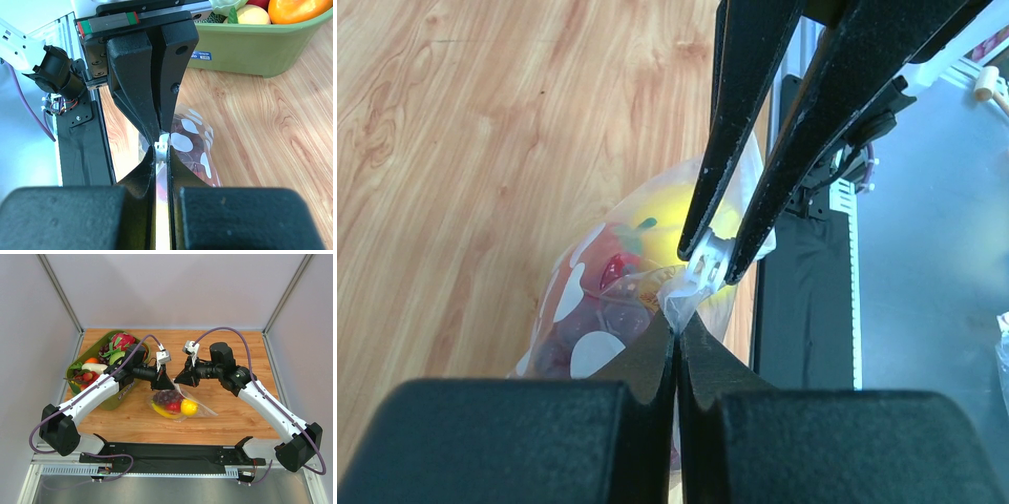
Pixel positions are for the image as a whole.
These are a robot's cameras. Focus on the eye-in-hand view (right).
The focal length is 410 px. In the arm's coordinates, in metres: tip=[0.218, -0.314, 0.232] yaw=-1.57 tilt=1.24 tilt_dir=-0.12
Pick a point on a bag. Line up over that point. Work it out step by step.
Bag: pixel (583, 326)
Going straight down, the gripper lands at: (677, 311)
Gap right in the image ≈ -0.030 m
Gap up in the image ≈ -0.003 m
Image right, in the arm's axes = (cos(yaw), sin(yaw)) = (cos(-1.57), sin(-1.57)) = (0.001, -1.000)
Image up, in the arm's axes = (-sin(yaw), cos(yaw)) = (1.000, 0.001)
Move = gap right * image right + gap up * image up = -0.030 * (0.001, -1.000) + (-0.003) * (1.000, 0.001) = (-0.003, 0.030) m
Goal = tip + move = (0.218, -0.314) + (-0.003, 0.030) = (0.215, -0.284) m
Length of the move = sqrt((-0.003)^2 + 0.030^2) = 0.030 m
Already lined up (within 0.02 m)? 0.030 >= 0.02, so no
